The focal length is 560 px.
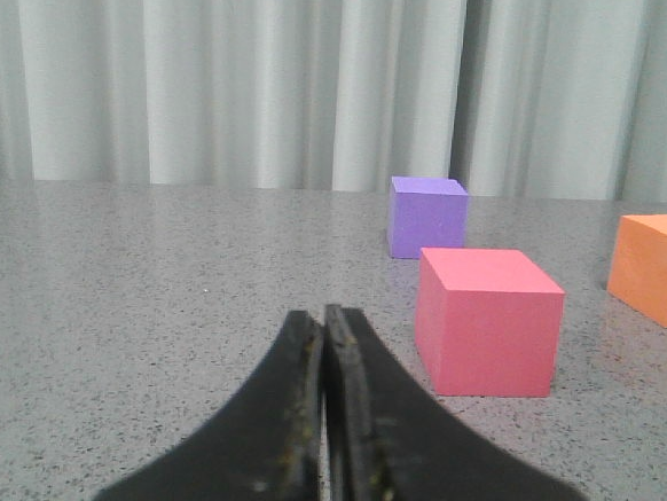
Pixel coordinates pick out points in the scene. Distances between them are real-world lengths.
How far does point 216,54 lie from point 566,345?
0.535 metres

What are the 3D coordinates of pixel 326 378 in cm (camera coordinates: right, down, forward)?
(-0.2, 2.6, 11.7)

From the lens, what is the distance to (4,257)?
17.83 inches

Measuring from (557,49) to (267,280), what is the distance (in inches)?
19.45

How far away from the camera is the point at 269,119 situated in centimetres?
68.1

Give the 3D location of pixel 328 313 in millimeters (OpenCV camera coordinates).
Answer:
(-1, 14, 123)

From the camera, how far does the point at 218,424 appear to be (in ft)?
0.249

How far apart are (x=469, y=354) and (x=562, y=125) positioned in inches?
20.37

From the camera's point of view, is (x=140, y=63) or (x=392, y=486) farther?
(x=140, y=63)

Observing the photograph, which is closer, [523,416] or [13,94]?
[523,416]

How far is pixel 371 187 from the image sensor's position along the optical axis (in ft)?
2.383

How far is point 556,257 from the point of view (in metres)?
0.512

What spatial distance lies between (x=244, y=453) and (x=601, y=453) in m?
0.248

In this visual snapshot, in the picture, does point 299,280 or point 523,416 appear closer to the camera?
point 523,416

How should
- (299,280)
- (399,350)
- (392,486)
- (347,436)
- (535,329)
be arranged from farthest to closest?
(299,280) → (399,350) → (535,329) → (347,436) → (392,486)

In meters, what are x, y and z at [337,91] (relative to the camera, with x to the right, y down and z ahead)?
(0.005, -0.195, 0.680)

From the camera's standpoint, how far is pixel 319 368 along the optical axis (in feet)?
0.356

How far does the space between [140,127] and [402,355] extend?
51.6 cm

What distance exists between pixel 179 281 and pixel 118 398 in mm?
146

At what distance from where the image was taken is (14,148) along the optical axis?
0.716 metres

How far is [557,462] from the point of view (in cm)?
25.9

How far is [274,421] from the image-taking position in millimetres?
76

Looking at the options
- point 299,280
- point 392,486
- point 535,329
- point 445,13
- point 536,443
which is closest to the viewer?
point 392,486
